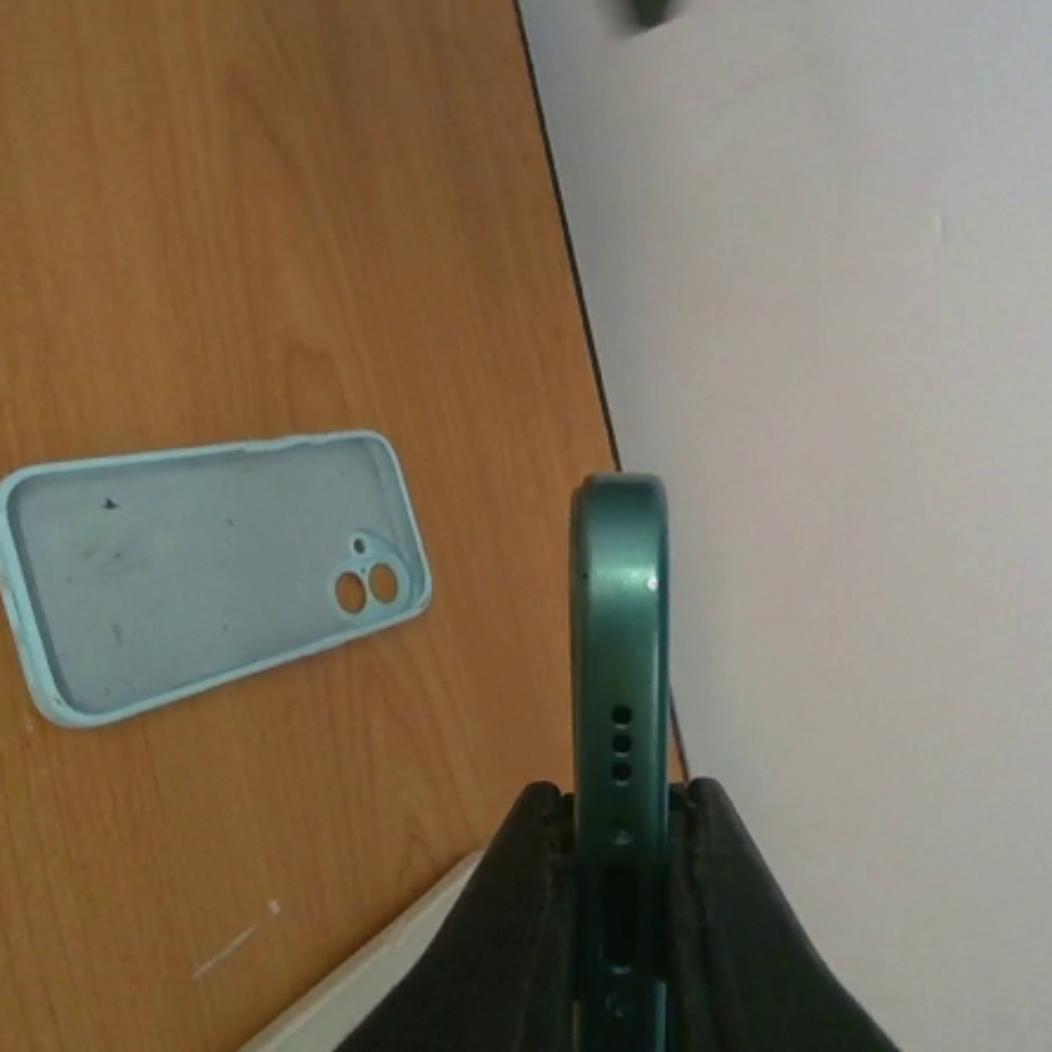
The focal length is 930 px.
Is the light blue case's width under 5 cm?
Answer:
no
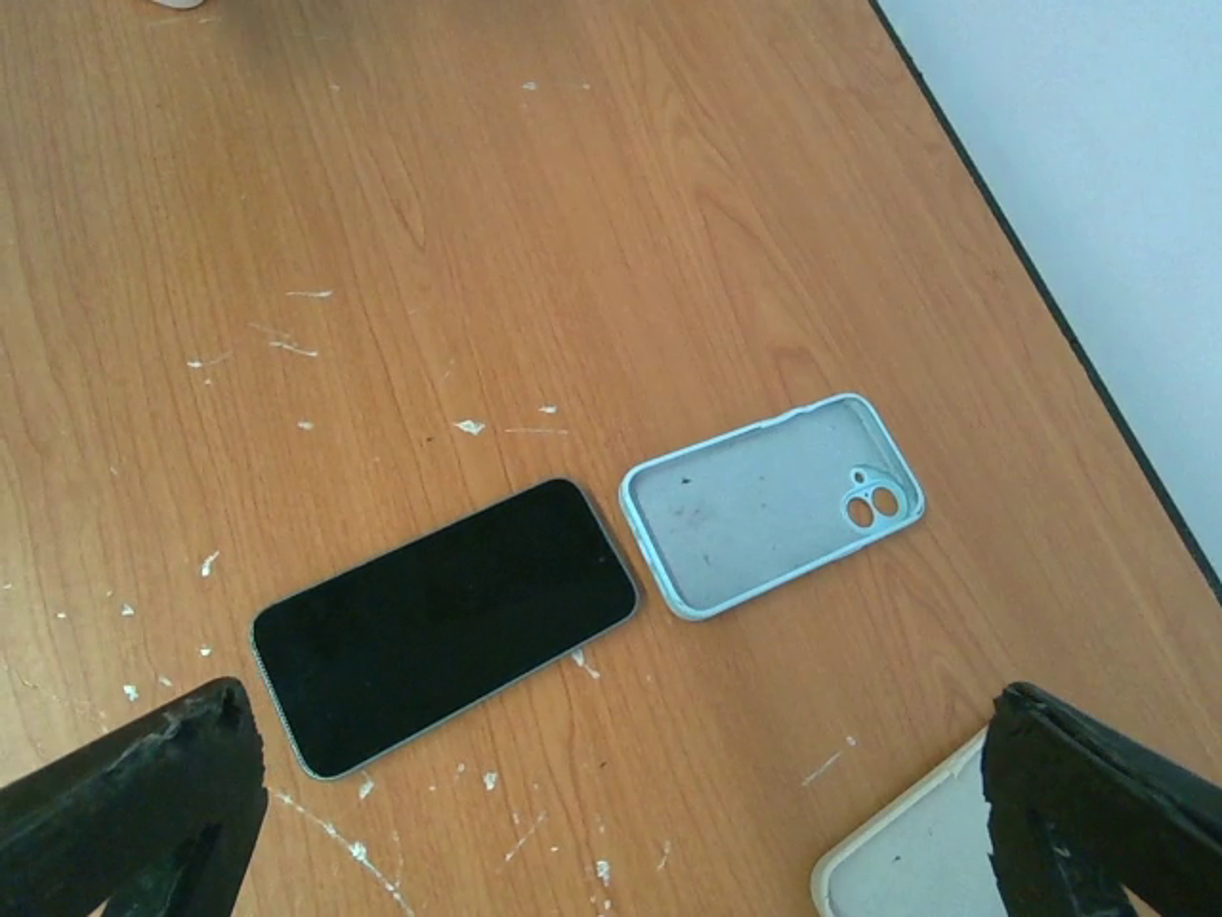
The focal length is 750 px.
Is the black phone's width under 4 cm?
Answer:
no
